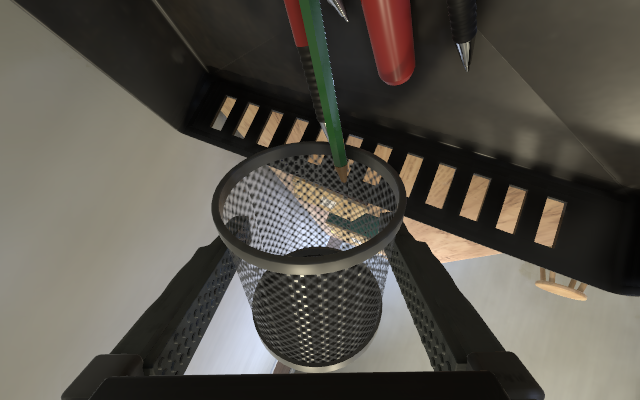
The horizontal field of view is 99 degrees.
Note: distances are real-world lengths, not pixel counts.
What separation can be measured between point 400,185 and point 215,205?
77 millimetres

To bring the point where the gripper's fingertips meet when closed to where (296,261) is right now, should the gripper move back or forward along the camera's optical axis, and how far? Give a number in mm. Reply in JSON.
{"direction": "back", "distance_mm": 80}

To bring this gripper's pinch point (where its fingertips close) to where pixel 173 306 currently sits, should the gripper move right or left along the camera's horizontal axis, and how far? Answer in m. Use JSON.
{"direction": "left", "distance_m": 0.045}

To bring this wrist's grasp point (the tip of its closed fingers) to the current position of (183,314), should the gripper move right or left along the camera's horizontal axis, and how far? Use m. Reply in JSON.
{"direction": "left", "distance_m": 0.041}

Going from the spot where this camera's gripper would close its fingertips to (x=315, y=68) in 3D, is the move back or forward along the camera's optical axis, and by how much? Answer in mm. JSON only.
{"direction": "back", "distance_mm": 62}

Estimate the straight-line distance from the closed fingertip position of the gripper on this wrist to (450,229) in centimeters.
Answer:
9.7

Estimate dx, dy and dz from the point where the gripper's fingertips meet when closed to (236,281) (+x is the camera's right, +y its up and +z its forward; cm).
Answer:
(-18.1, -16.4, 43.8)

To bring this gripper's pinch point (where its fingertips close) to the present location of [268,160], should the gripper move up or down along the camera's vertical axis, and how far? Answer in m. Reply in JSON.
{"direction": "up", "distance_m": 0.037}

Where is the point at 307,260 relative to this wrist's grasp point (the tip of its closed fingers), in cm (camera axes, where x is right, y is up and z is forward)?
(-0.1, -0.3, -8.0)

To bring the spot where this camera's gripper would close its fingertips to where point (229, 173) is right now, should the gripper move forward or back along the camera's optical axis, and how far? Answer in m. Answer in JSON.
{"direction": "back", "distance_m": 0.040}

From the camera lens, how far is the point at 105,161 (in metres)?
0.25

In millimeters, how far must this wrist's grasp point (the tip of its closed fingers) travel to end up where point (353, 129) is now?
95

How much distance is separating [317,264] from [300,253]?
0.12 metres

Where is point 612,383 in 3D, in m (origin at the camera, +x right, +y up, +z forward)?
(2.226, -1.397, 2.084)

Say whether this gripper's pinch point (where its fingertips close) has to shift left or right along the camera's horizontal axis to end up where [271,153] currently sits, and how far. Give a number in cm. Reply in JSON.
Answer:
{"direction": "left", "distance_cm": 2.2}

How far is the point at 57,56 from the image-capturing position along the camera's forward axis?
192 mm

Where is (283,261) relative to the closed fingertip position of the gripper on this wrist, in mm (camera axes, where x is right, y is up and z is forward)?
(-8, -4, -79)

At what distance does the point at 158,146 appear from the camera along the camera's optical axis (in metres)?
0.29

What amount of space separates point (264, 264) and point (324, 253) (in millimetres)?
120

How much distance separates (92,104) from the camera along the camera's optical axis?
8.77 inches
